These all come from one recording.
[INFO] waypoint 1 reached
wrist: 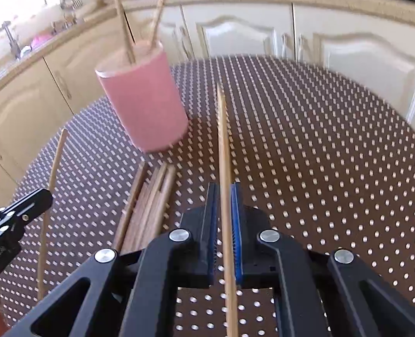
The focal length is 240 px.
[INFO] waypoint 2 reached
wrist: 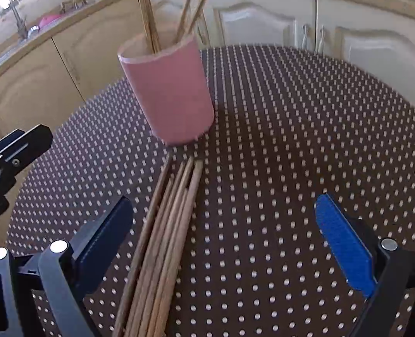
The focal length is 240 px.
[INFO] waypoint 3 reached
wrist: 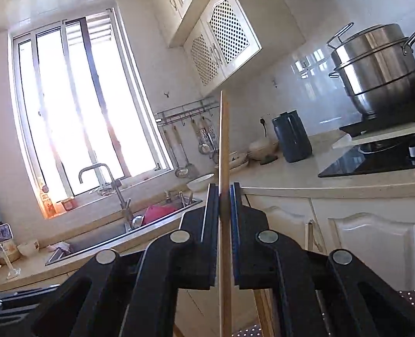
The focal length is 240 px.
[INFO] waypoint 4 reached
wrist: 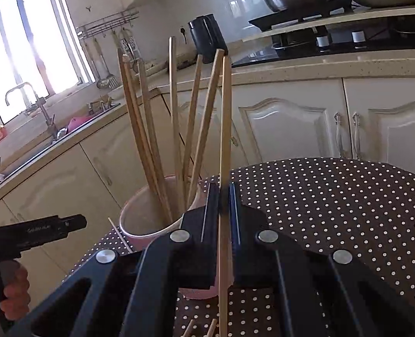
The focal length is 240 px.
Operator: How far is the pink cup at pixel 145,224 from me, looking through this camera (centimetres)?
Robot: approximately 22.4 cm
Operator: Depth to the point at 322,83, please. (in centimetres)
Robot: approximately 45.9 cm
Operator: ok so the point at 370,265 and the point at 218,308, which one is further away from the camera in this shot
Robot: the point at 218,308
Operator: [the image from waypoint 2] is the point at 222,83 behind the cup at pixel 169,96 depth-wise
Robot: yes
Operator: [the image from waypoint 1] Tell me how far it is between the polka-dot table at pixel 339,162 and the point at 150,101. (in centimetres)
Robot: approximately 20.2 cm
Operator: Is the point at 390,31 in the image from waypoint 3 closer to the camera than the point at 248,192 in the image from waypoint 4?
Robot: no
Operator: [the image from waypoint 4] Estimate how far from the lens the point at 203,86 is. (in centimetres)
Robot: approximately 75.7 cm
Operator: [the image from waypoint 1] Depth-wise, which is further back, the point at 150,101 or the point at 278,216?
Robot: the point at 150,101
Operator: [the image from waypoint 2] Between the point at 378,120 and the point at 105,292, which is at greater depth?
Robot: the point at 378,120
